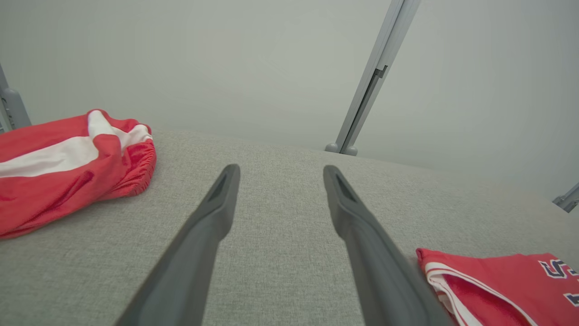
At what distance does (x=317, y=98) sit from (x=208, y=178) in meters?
0.455

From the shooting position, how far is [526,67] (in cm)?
60.4

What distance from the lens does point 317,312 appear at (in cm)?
17.5

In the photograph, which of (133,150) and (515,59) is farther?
(515,59)

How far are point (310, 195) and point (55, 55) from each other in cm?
76.0

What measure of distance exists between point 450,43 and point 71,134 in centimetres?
80.1

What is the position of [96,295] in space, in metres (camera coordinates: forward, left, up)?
(0.153, 0.139, -0.100)

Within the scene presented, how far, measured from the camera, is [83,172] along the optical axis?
189 mm

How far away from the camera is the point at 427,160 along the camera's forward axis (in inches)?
30.84

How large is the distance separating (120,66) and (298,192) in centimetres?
61.0

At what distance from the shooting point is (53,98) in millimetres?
612

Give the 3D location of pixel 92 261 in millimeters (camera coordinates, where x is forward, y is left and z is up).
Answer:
(171, 157, -83)

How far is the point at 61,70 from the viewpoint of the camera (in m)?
0.571

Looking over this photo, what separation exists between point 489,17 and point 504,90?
23.4 cm

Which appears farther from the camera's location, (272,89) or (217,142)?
(272,89)

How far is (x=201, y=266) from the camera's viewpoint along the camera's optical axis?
0.213ft

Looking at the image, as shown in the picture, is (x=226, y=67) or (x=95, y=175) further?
(x=226, y=67)

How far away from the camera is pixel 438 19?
1.777ft

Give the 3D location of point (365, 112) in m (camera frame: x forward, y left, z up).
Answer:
(0.679, -0.238, 0.136)

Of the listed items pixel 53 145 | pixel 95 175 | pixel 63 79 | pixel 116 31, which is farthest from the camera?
pixel 63 79

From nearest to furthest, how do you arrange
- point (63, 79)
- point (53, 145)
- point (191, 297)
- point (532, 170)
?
point (191, 297) < point (53, 145) < point (63, 79) < point (532, 170)

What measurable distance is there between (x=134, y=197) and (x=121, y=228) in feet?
0.132

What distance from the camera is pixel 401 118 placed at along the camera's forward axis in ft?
2.267
